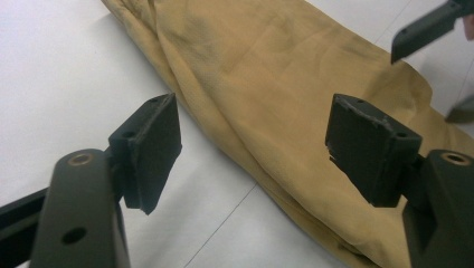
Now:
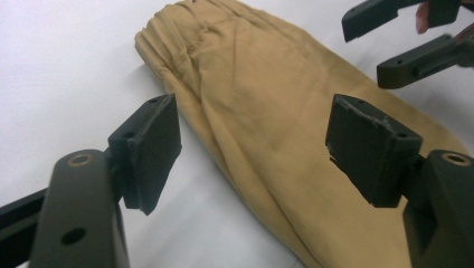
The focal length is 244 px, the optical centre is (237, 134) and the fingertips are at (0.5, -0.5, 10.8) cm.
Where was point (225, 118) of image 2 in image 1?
[180, 49]
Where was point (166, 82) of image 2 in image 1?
[124, 20]
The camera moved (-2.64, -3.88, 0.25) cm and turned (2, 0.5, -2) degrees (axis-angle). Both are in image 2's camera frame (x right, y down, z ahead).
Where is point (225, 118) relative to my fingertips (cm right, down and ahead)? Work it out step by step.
Same point in image 1: (180, 49)
Lens distortion: small
Without the rotation = (180, 49) rotated by (-2, -0.5, 2) degrees = (181, 56)
Disparity in y = 56 - 118 = -62 px
Pixels from centre = 56 - 134 = -78 px
Depth = (focal length * move down - pixels from centre * move ahead) / disparity = (244 * (-3.88) - (-78) * 0.25) / (-62) = (-946.72 - (-19.5)) / (-62) = -927.22 / (-62) = 15.0 cm
Right of the camera = (x - centre x) * depth / focal length = (225 - 237) * 15.0 / 244 = -0.7 cm
Down from the camera = (y - centre y) * depth / focal length = (118 - 134) * 15.0 / 244 = -1.0 cm
From the fingertips = (right, down, depth) - fingertips = (-0.7, -1.0, 15.0) - (0.5, -0.5, 10.8) = (-1.2, -0.5, 4.2) cm
Would the fingertips close on that exact spot? no
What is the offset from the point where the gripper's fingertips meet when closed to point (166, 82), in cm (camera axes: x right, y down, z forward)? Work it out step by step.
Same point in image 1: (124, 20)
Lens distortion: small
Without the rotation = (124, 20) rotated by (-2, -0.5, 2) degrees = (127, 26)
Disparity in y = 26 - 82 = -56 px
Pixels from centre = 26 - 134 = -108 px
Depth = (focal length * move down - pixels from centre * move ahead) / disparity = (244 * (-3.88) - (-108) * 0.25) / (-56) = (-946.72 - (-27)) / (-56) = -919.72 / (-56) = 16.4 cm
Right of the camera = (x - centre x) * depth / focal length = (166 - 237) * 16.4 / 244 = -4.8 cm
Down from the camera = (y - centre y) * depth / focal length = (82 - 134) * 16.4 / 244 = -3.5 cm
From the fingertips = (right, down, depth) - fingertips = (-4.8, -3.5, 16.4) - (0.5, -0.5, 10.8) = (-5.3, -3.0, 5.6) cm
Would the fingertips close on that exact spot? no
